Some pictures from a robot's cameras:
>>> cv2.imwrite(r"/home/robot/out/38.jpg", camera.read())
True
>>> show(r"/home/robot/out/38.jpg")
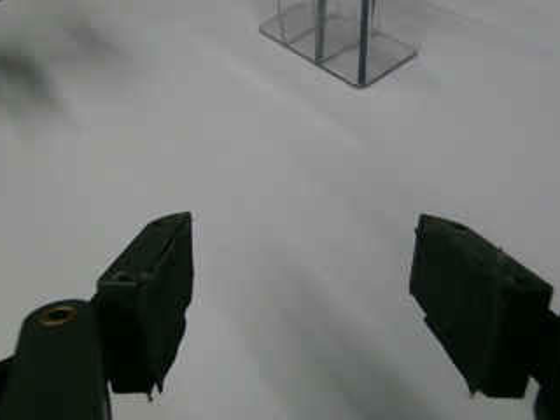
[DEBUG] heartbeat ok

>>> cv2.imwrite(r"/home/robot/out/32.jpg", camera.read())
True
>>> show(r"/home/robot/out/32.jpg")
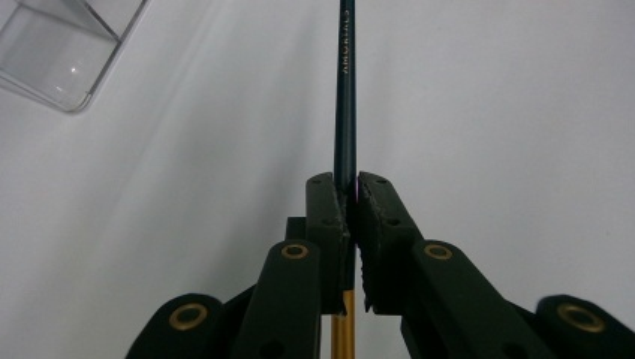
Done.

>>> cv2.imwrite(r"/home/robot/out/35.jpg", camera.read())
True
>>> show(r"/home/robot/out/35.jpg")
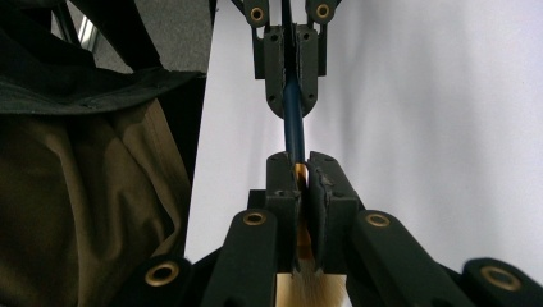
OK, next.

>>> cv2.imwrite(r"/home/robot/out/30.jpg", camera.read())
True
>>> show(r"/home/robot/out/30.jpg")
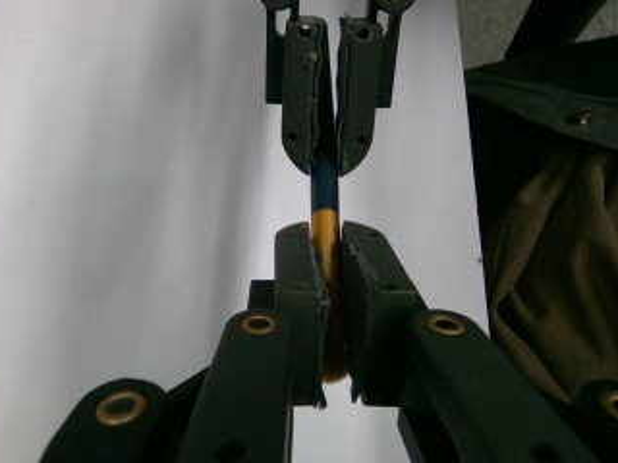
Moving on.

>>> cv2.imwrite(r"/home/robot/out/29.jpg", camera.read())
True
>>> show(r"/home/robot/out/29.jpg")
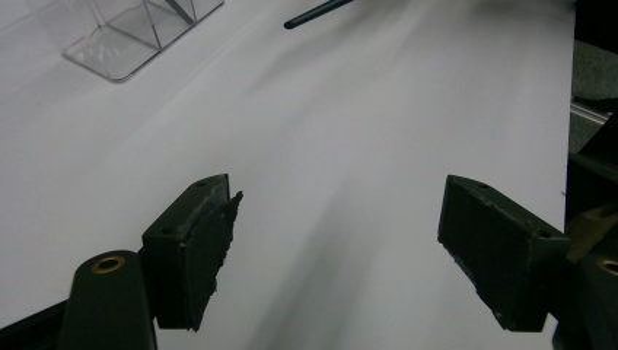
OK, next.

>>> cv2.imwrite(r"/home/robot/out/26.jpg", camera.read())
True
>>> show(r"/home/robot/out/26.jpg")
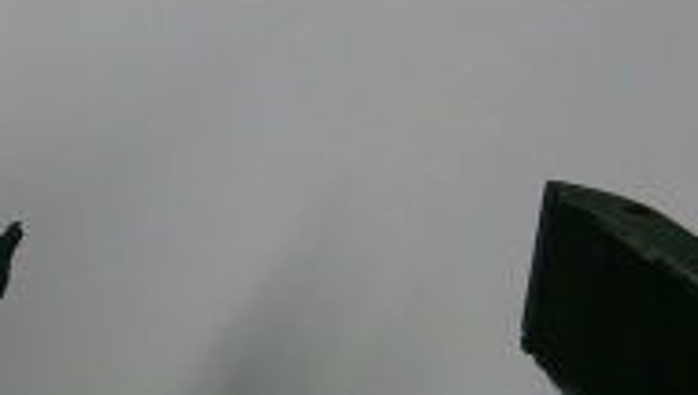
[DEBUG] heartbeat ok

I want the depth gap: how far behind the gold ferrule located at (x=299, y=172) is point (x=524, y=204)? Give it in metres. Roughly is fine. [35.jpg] Along the viewing axis, point (x=524, y=204) lies beyond the gold ferrule located at (x=299, y=172) by 0.07 m.
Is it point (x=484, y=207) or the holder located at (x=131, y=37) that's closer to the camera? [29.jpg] Of point (x=484, y=207) and the holder located at (x=131, y=37), nearest the camera position is point (x=484, y=207).
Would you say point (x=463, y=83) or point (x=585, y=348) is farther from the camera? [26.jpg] Depth comparison of point (x=463, y=83) and point (x=585, y=348): the farther is point (x=463, y=83).
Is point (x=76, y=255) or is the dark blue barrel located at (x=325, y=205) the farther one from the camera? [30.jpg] Depth comparison of point (x=76, y=255) and the dark blue barrel located at (x=325, y=205): the farther is point (x=76, y=255).
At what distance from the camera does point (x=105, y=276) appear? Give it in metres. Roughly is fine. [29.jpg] The z-distance from the camera to point (x=105, y=276) is 0.06 m.
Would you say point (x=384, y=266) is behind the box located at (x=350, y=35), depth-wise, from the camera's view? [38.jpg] nope
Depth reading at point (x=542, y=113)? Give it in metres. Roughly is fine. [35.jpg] The camera depth at point (x=542, y=113) is 0.18 m.
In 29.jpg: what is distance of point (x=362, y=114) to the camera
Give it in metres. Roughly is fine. From where the picture was taken, point (x=362, y=114) is about 0.23 m away.
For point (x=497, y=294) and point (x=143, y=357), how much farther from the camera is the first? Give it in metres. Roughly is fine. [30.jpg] How much farther point (x=497, y=294) is than point (x=143, y=357) from the camera: 0.10 m.
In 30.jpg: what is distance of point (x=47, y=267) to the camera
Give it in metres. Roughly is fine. Point (x=47, y=267) has a depth from the camera of 0.19 m.
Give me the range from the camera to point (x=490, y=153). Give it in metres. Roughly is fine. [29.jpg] Looking through the camera, point (x=490, y=153) is about 0.22 m away.
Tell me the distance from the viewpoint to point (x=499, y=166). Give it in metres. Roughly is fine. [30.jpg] In camera coordinates, point (x=499, y=166) has a depth of 0.32 m.
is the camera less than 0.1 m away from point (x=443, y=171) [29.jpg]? nope
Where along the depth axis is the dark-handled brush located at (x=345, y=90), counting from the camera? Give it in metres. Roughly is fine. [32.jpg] The dark-handled brush located at (x=345, y=90) appears at a camera distance of 0.09 m.
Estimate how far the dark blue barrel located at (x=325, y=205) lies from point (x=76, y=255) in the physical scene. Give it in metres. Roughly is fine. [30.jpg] The estimated distance from the dark blue barrel located at (x=325, y=205) to point (x=76, y=255) is 0.15 m.
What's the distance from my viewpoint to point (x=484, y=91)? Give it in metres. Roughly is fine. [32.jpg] The distance from the camera to point (x=484, y=91) is 0.17 m.
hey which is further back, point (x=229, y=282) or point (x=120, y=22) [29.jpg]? Measured from the camera, the farther of point (x=229, y=282) and point (x=120, y=22) is point (x=120, y=22).
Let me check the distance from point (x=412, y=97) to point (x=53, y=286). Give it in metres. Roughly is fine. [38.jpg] A straight line from point (x=412, y=97) to point (x=53, y=286) would be 0.24 m long.
